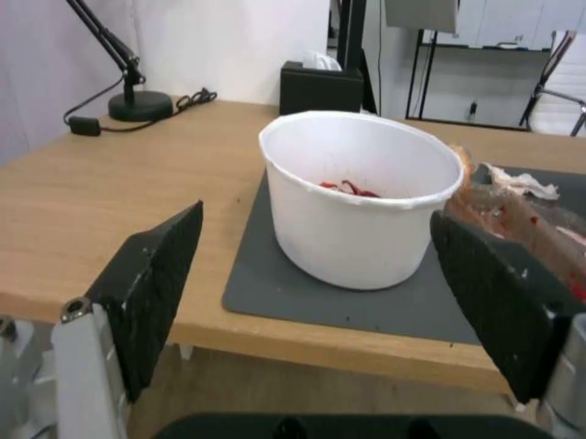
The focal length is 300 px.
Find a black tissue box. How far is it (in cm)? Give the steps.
Position in the image: (307, 89)
Edge pixels: (280, 87), (362, 90)
Size in the image = sqrt((362 - 280)^2 + (90 - 87)^2) = 82 px
True size: about 19.9 cm
Distance = focal length * true size / size in the image = 300 * 19.9 / 82 = 72.8 cm
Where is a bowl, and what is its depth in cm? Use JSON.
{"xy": [357, 242], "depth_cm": 28.6}
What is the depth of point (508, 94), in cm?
293.7
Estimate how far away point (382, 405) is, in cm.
113.2
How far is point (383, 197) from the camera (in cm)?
43.5
